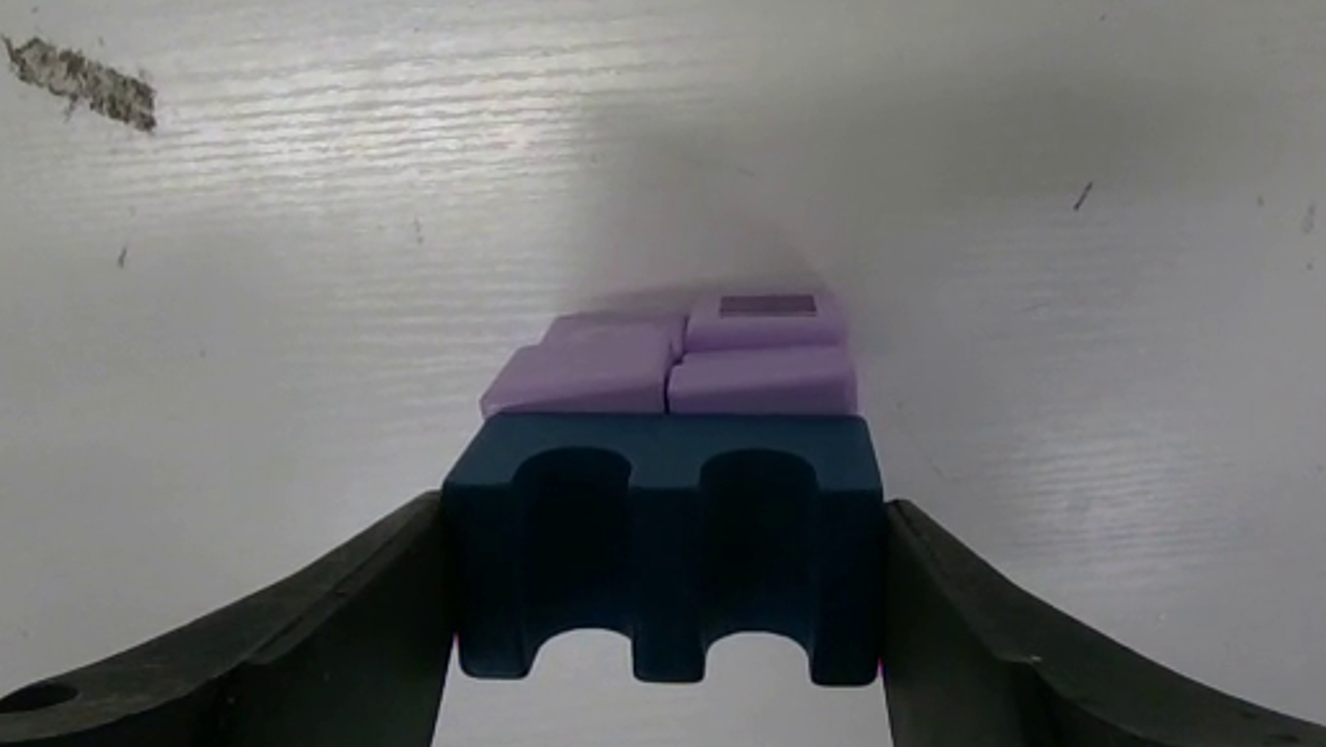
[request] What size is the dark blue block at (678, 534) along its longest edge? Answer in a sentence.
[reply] Measured along its longest side, the dark blue block at (678, 534) is about 58mm.
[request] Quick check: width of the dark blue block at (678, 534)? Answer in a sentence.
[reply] From the image, the width of the dark blue block at (678, 534) is estimated at 38mm.
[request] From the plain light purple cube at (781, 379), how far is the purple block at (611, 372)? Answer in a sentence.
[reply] distance from the plain light purple cube at (781, 379) to the purple block at (611, 372) is roughly 28mm
